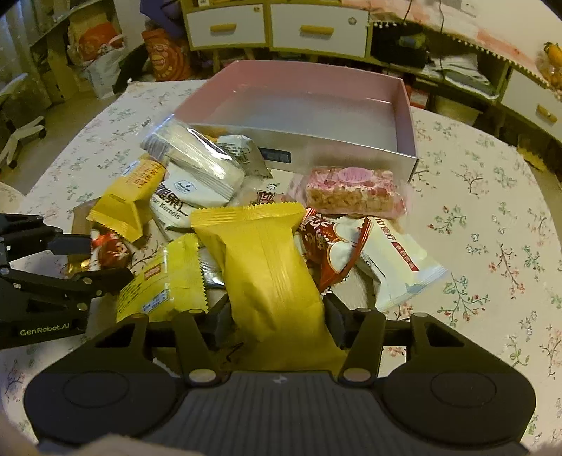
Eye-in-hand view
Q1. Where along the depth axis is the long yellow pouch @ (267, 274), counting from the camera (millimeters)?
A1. 121 millimeters.

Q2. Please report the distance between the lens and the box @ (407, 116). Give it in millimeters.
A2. 236 millimeters.

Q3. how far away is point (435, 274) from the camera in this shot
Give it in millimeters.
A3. 168 millimeters.

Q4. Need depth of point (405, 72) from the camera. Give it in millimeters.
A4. 775 millimeters.

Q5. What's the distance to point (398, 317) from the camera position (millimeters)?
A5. 167 millimeters.

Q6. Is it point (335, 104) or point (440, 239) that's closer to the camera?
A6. Point (440, 239).

